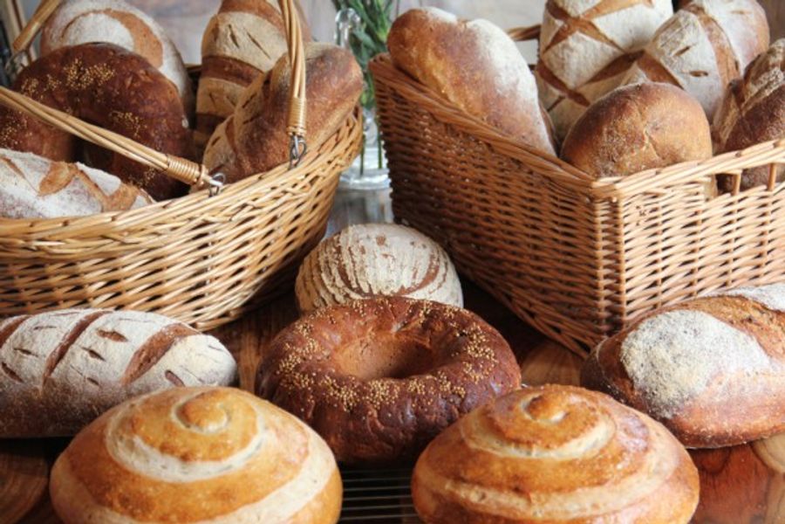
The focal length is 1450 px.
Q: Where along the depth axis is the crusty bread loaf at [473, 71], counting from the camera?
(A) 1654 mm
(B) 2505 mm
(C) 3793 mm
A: (A) 1654 mm
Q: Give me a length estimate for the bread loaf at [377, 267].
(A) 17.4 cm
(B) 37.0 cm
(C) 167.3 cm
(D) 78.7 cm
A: (A) 17.4 cm
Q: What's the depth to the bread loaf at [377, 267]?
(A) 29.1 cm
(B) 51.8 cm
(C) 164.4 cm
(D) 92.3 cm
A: (C) 164.4 cm
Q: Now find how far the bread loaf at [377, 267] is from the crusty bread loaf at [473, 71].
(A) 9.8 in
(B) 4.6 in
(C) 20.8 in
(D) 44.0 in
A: (A) 9.8 in
